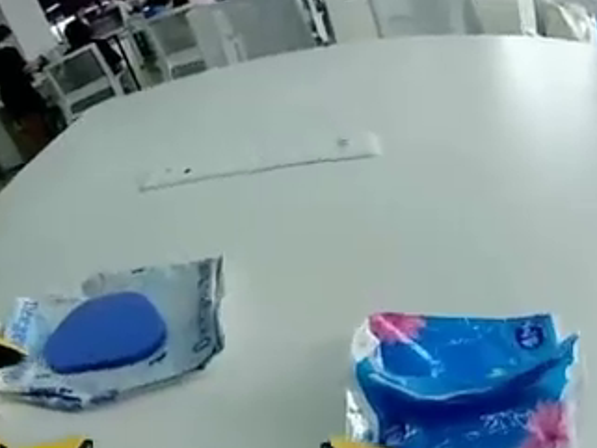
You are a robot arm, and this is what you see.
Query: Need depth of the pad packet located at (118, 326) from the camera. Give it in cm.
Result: In this image, the depth of the pad packet located at (118, 326) is roughly 27.6 centimeters.
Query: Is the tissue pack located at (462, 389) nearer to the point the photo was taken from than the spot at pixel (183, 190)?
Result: yes
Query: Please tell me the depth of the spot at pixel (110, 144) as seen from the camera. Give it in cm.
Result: The spot at pixel (110, 144) sits 68.7 centimeters from the camera.
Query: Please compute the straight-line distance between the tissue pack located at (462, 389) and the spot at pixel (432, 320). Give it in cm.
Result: The straight-line distance between the tissue pack located at (462, 389) and the spot at pixel (432, 320) is 6.4 centimeters.
